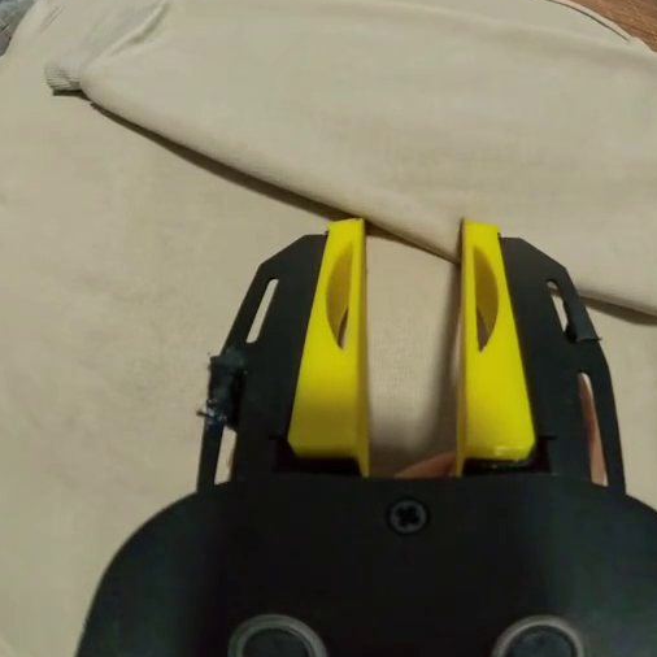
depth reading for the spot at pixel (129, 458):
149 millimeters
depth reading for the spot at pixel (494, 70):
179 millimeters
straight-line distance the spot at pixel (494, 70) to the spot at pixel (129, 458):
299 millimeters
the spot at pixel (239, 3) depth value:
217 millimeters
